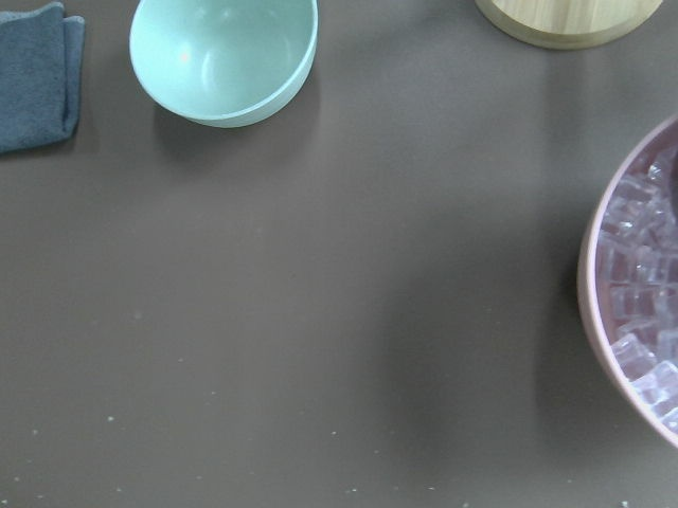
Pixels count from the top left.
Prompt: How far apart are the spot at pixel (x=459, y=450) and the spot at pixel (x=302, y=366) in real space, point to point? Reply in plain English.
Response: The direct distance between the spot at pixel (x=459, y=450) and the spot at pixel (x=302, y=366) works out to 11.9 centimeters.

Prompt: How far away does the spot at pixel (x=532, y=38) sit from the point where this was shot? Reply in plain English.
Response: The camera sees the spot at pixel (x=532, y=38) at a depth of 35.6 centimeters.

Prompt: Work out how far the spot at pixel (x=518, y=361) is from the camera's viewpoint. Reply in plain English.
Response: From the viewpoint of this photo, the spot at pixel (x=518, y=361) is 32.8 centimeters away.

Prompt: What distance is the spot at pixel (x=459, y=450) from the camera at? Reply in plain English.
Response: In camera coordinates, the spot at pixel (x=459, y=450) has a depth of 32.5 centimeters.

